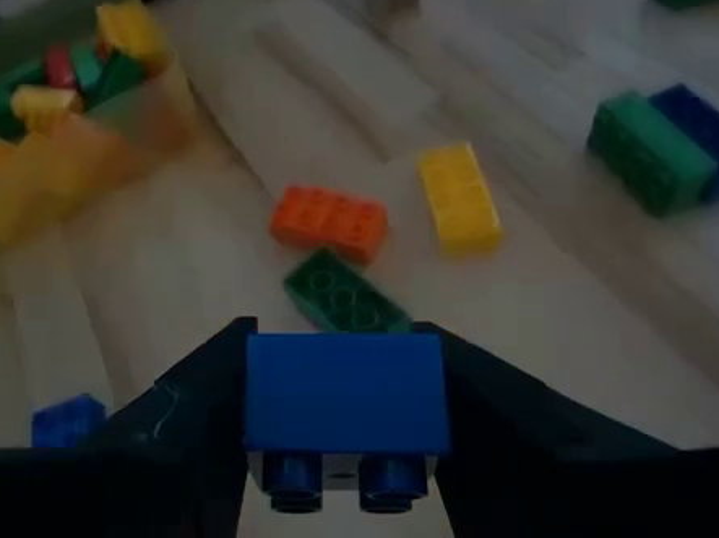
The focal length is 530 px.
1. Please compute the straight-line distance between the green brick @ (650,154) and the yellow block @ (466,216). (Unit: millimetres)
The distance is about 94 millimetres.
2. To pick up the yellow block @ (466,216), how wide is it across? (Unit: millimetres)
Probably around 32 millimetres.
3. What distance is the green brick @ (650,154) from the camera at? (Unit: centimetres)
Maybe 26.4 centimetres.
